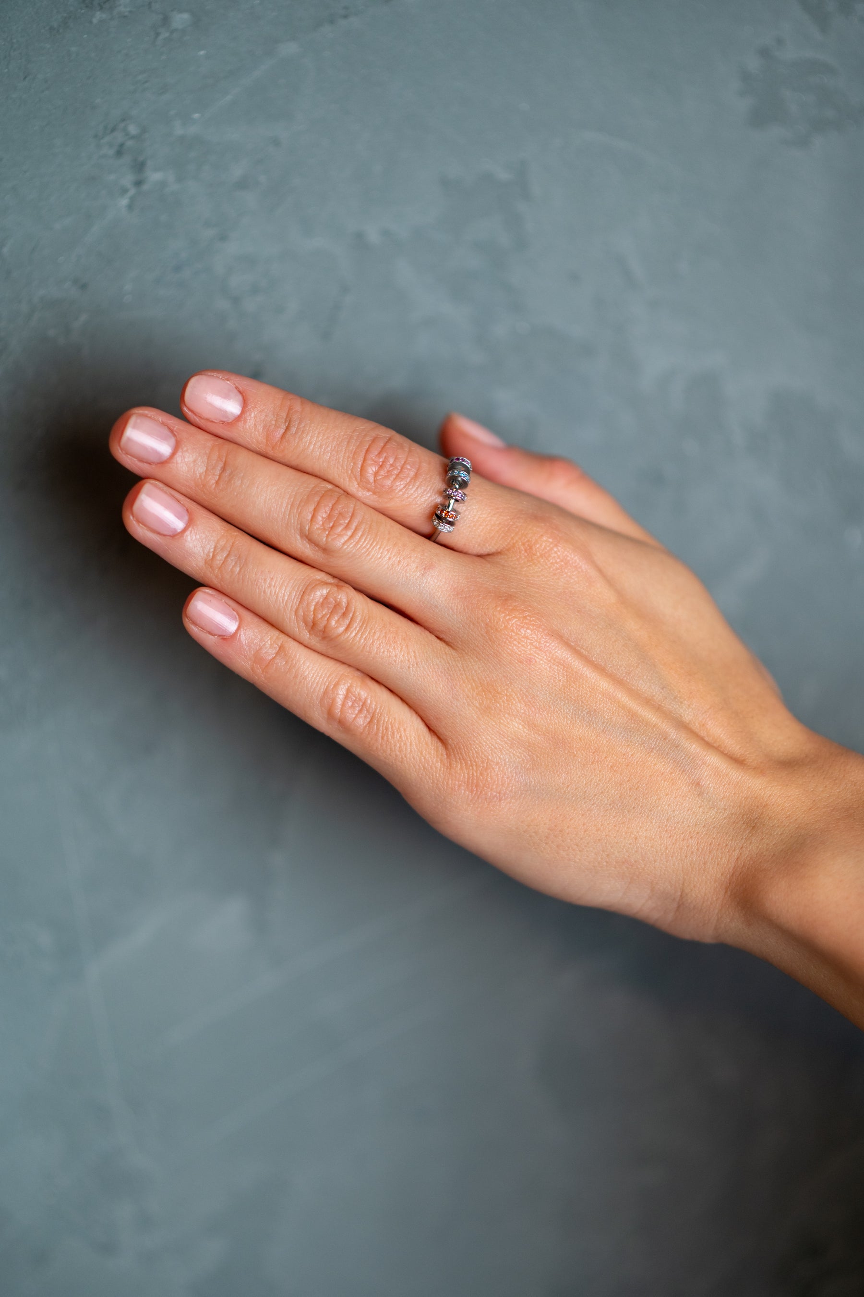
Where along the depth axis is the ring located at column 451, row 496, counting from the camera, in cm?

It's roughly 28.2 centimetres from the lens.

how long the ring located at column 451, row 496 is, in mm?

Probably 20 millimetres.

